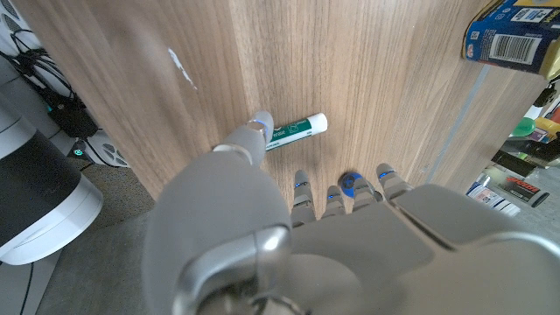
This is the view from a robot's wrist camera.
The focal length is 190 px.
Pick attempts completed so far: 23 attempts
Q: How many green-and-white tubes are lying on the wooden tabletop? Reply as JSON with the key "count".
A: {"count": 1}
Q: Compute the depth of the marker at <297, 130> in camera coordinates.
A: 18.9 centimeters
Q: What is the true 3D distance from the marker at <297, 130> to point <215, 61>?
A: 8.8 centimeters
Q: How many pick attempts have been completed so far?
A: So far, 23 pick attempts have been completed.
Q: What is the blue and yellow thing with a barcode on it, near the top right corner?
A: A product box
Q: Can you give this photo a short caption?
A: Robot hand reaching over a wooden table
